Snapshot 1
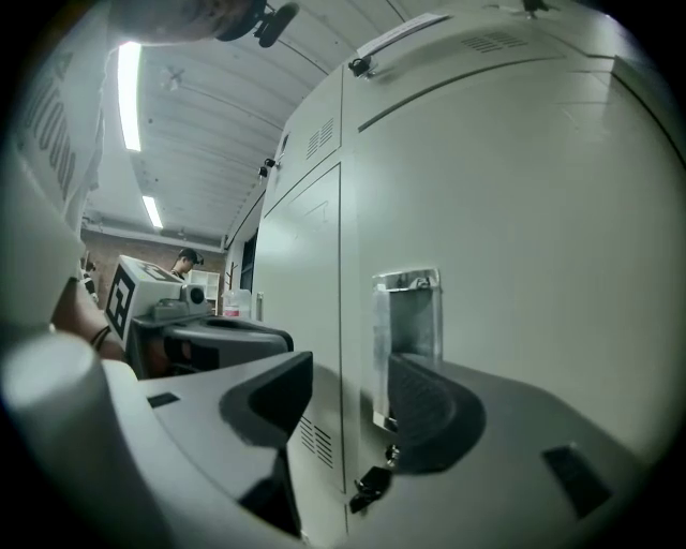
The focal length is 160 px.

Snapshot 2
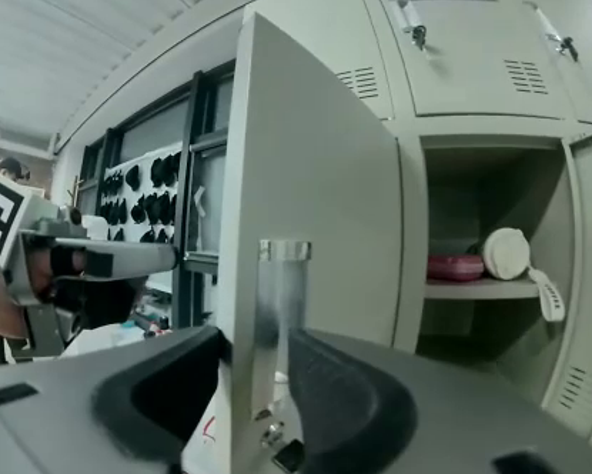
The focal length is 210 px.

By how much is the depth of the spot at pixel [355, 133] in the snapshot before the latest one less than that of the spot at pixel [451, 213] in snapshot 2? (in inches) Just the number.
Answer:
14.8
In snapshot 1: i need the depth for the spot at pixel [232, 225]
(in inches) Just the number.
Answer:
124.3
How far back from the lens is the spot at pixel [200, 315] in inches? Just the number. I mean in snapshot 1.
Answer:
5.3
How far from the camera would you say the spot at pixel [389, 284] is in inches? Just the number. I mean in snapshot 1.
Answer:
4.2
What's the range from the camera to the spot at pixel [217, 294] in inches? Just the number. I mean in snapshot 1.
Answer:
133.6
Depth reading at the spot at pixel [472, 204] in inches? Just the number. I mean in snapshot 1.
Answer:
3.1
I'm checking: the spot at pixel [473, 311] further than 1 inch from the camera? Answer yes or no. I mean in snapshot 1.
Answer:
yes
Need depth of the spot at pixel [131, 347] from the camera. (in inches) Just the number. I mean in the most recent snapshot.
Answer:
2.5
